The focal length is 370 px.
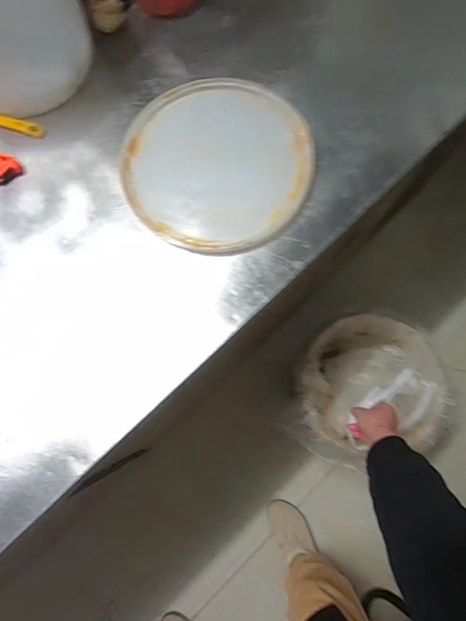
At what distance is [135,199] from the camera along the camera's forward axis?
0.42 meters

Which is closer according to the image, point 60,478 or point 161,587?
point 60,478

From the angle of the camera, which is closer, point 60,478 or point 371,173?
point 60,478

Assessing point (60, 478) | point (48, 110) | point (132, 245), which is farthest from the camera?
point (48, 110)

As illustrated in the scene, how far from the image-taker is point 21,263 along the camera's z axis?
41.4 cm

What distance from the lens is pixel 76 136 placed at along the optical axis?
44.2 cm

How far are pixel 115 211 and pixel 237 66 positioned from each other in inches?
9.61

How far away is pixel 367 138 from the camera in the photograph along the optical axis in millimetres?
441

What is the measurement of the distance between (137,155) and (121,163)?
2.1cm

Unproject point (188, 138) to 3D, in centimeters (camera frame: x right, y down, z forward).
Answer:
(-5.2, -20.3, 43.1)

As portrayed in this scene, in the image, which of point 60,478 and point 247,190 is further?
point 247,190

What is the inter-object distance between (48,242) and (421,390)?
0.76 metres

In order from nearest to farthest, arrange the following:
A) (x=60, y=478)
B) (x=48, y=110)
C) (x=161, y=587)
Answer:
(x=60, y=478) < (x=48, y=110) < (x=161, y=587)

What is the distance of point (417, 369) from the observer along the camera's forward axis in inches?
32.23

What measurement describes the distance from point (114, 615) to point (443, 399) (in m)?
1.05

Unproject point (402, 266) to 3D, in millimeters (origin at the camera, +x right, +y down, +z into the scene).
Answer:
(642, -168, 1389)

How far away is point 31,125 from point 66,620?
1241 mm

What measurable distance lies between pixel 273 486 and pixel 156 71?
1.11 m

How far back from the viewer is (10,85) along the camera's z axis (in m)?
0.43

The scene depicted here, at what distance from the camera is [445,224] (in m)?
1.27

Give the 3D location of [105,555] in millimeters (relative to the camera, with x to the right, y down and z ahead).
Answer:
(-373, 715, 1068)

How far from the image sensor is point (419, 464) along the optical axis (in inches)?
19.31

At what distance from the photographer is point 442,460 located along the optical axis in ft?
5.37
